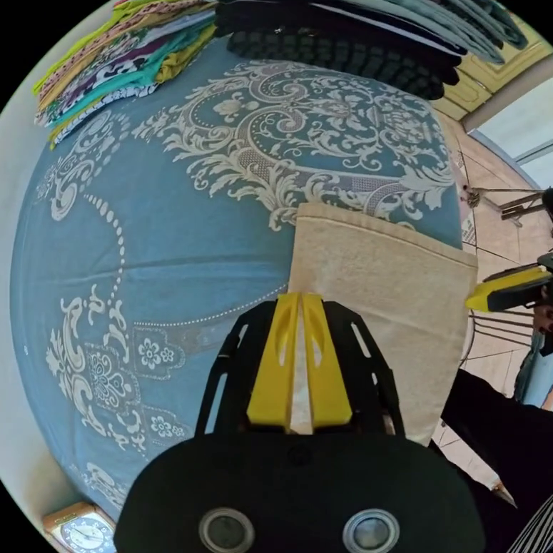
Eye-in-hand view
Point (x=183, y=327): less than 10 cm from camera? no
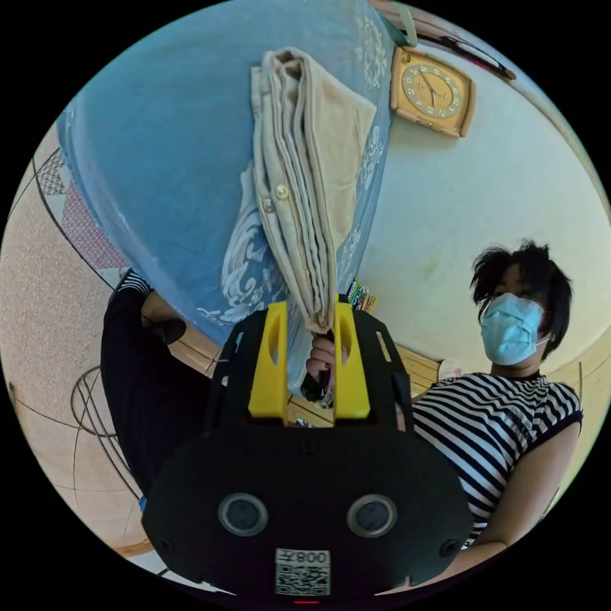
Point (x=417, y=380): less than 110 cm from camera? no
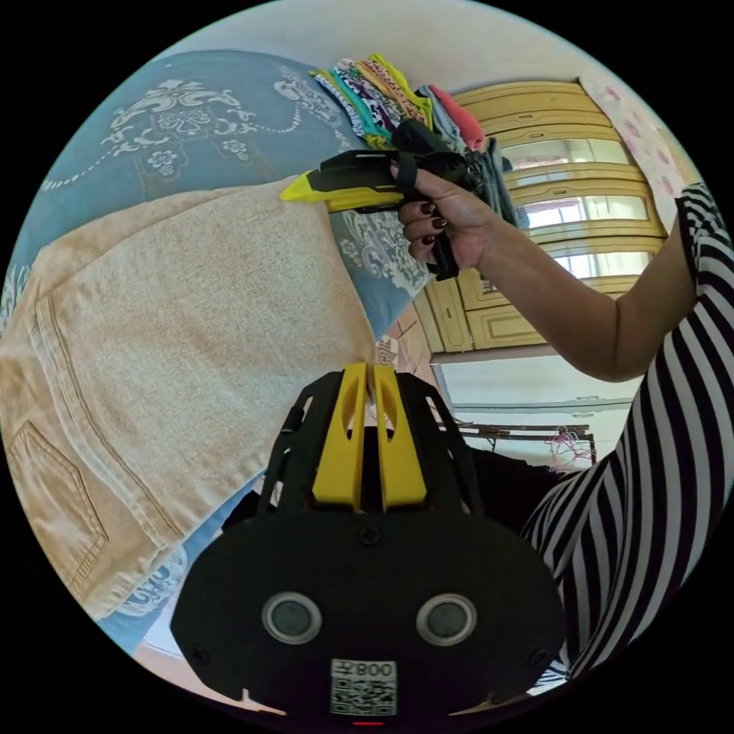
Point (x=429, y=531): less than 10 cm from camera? yes
